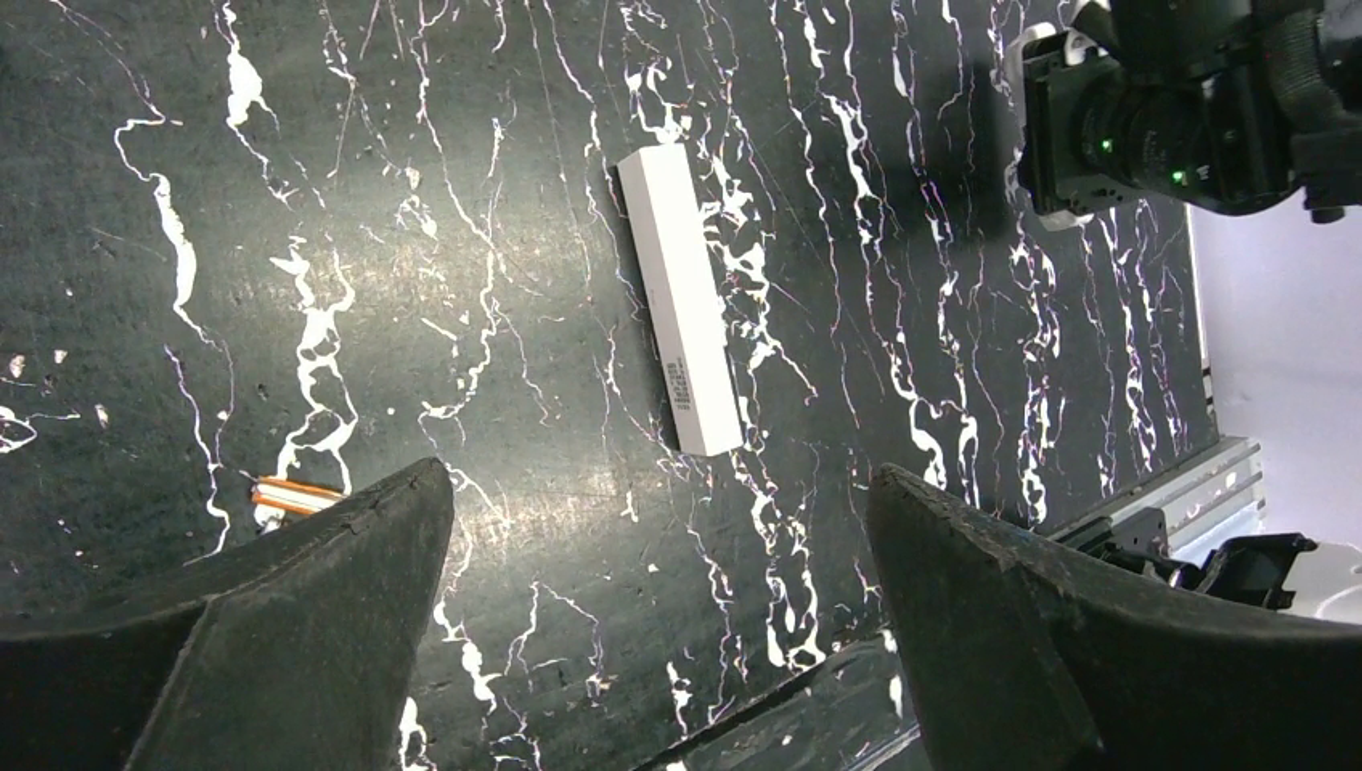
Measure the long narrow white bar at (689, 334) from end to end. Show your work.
Actual size ≈ 14.9 cm
Edges: (649, 148), (716, 453)
Apparent size = √((716 − 649)² + (453 − 148)²) = 312 px
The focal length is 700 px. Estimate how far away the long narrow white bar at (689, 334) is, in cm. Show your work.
Depth = focal length × actual size / apparent size = 700 × 14.9 / 312 = 33.4 cm
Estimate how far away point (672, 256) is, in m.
0.33
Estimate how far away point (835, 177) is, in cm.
41.8
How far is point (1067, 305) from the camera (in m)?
0.54
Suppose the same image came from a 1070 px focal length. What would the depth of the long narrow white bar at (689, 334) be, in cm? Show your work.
Depth = focal length × actual size / apparent size = 1070 × 14.9 / 312 = 51.1 cm
